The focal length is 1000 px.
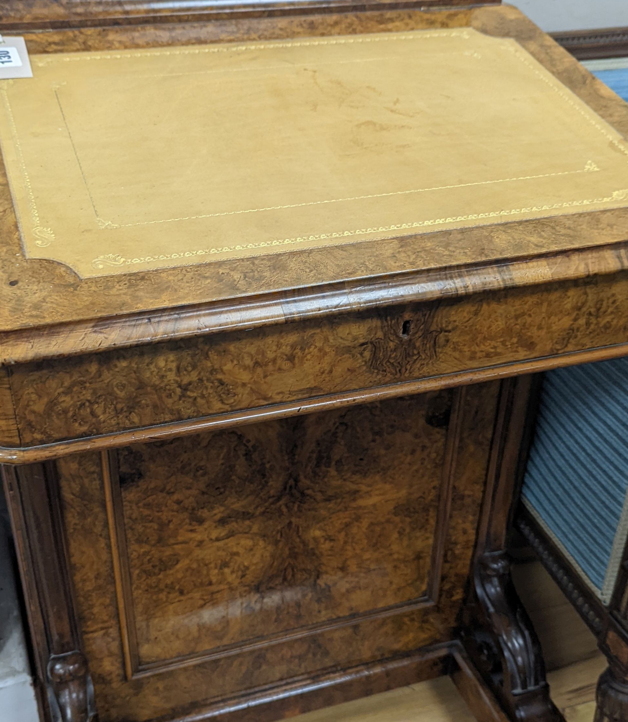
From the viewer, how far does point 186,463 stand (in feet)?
4.43

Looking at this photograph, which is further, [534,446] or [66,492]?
[534,446]

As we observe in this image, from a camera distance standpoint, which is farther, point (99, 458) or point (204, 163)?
point (99, 458)

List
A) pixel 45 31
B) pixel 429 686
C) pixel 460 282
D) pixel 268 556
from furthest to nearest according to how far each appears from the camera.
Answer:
pixel 429 686
pixel 268 556
pixel 45 31
pixel 460 282

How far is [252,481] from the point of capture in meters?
1.41

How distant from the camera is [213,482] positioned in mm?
1386

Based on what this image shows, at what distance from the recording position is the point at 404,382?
1.01 m

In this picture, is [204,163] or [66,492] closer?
[204,163]

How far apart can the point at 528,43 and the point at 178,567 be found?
872mm

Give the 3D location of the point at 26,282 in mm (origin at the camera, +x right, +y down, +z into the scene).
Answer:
(-251, -68, 886)

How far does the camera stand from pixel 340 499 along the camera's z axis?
1486mm

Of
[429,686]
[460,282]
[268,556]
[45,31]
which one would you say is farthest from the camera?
[429,686]

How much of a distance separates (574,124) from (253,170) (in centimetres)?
40

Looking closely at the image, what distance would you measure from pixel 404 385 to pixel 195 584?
62 cm

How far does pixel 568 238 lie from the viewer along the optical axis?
984 millimetres

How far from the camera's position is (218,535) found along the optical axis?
1.44 metres

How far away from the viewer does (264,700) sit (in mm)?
1641

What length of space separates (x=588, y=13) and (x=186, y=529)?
1057 mm

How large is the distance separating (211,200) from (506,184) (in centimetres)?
31

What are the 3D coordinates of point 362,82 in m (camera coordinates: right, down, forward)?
(0.06, -0.34, 1.25)

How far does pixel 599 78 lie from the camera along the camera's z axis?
1502mm

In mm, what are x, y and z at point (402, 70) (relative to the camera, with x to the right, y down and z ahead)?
(111, -365, 1284)

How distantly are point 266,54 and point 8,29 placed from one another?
12.4 inches
